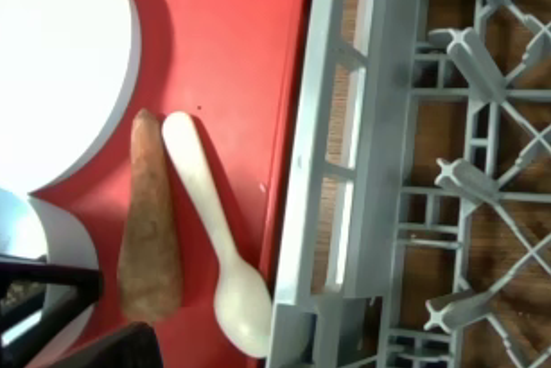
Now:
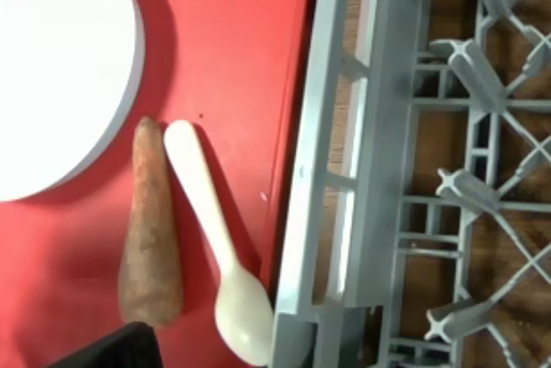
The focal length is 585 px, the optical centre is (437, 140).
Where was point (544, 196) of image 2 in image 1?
[544, 186]
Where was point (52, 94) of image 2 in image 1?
[50, 86]
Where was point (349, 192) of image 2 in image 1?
[348, 183]
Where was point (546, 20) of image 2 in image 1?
[545, 9]
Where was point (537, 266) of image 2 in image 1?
[537, 256]
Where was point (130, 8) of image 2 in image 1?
[124, 1]
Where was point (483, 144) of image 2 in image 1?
[482, 134]
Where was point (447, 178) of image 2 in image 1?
[446, 168]
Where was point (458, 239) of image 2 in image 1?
[457, 230]
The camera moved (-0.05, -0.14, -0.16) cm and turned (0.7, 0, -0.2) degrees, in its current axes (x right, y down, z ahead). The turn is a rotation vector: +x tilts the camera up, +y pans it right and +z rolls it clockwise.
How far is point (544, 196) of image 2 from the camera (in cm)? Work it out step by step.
In image 1: (544, 186)
Lens distortion: small
Without the rotation = (544, 186) rotated by (-0.7, 0, 0.2) degrees = (544, 194)
Shift in y = 194 - 196 = -2 px, too small to triangulate
Depth: about 28.9 cm
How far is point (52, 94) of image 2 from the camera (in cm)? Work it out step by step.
In image 1: (50, 86)
Lens distortion: small
Without the rotation = (50, 86) rotated by (-0.7, 0, 0.2) degrees = (51, 92)
Shift in y = 92 - 94 = -2 px, too small to triangulate
Depth: about 39.8 cm
